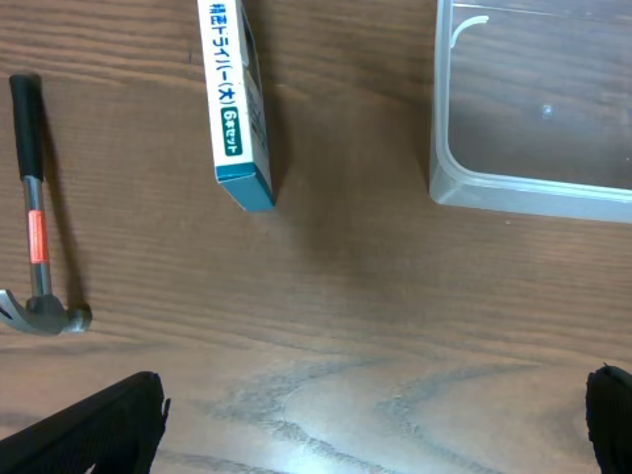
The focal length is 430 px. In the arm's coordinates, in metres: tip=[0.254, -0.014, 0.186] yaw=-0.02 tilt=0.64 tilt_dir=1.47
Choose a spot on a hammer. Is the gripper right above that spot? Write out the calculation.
Hammer: pixel (45, 320)
Where the gripper would land: (358, 340)
Offset right in the picture ≈ -0.184 m
Offset up in the picture ≈ 0.011 m
Picture right, in the arm's axes = (cos(yaw), sin(yaw)) = (cos(-0.02), sin(-0.02)) = (1.000, -0.020)
Picture up, in the arm's axes = (-sin(yaw), cos(yaw)) = (0.020, 1.000)
Move = offset right * picture right + offset up * picture up = -0.184 * (1.000, -0.020) + 0.011 * (0.020, 1.000) = (-0.184, 0.015) m
Goal = tip + move = (0.254, -0.014) + (-0.184, 0.015) = (0.070, 0.001) m
Distance to move = sqrt((-0.184)^2 + 0.015^2) = 0.185 m
Lined up (within 0.02 m)? 0.185 >= 0.02, so no
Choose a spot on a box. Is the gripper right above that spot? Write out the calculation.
Box: pixel (232, 67)
Where the gripper would land: (358, 340)
Offset right in the picture ≈ -0.073 m
Offset up in the picture ≈ 0.150 m
Picture right, in the arm's axes = (cos(yaw), sin(yaw)) = (cos(-0.02), sin(-0.02)) = (1.000, -0.020)
Picture up, in the arm's axes = (-sin(yaw), cos(yaw)) = (0.020, 1.000)
Move = offset right * picture right + offset up * picture up = -0.073 * (1.000, -0.020) + 0.150 * (0.020, 1.000) = (-0.070, 0.151) m
Goal = tip + move = (0.254, -0.014) + (-0.070, 0.151) = (0.184, 0.137) m
Distance to move = sqrt((-0.070)^2 + 0.151^2) = 0.166 m
Lined up (within 0.02 m)? 0.166 >= 0.02, so no
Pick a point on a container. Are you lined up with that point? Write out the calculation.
Container: pixel (615, 105)
Where the gripper would land: (358, 340)
Offset right in the picture ≈ 0.195 m
Offset up in the picture ≈ 0.176 m
Picture right, in the arm's axes = (cos(yaw), sin(yaw)) = (cos(-0.02), sin(-0.02)) = (1.000, -0.020)
Picture up, in the arm's axes = (-sin(yaw), cos(yaw)) = (0.020, 1.000)
Move = offset right * picture right + offset up * picture up = 0.195 * (1.000, -0.020) + 0.176 * (0.020, 1.000) = (0.199, 0.172) m
Goal = tip + move = (0.254, -0.014) + (0.199, 0.172) = (0.453, 0.158) m
Distance to move = sqrt(0.199^2 + 0.172^2) = 0.263 m
Lined up (within 0.02 m)? 0.263 >= 0.02, so no
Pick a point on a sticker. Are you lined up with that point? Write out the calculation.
Sticker: pixel (38, 256)
Where the gripper would land: (358, 340)
Offset right in the picture ≈ -0.197 m
Offset up in the picture ≈ 0.050 m
Picture right, in the arm's axes = (cos(yaw), sin(yaw)) = (cos(-0.02), sin(-0.02)) = (1.000, -0.020)
Picture up, in the arm's axes = (-sin(yaw), cos(yaw)) = (0.020, 1.000)
Move = offset right * picture right + offset up * picture up = -0.197 * (1.000, -0.020) + 0.050 * (0.020, 1.000) = (-0.196, 0.054) m
Goal = tip + move = (0.254, -0.014) + (-0.196, 0.054) = (0.058, 0.040) m
Distance to move = sqrt((-0.196)^2 + 0.054^2) = 0.203 m
Lined up (within 0.02 m)? 0.203 >= 0.02, so no
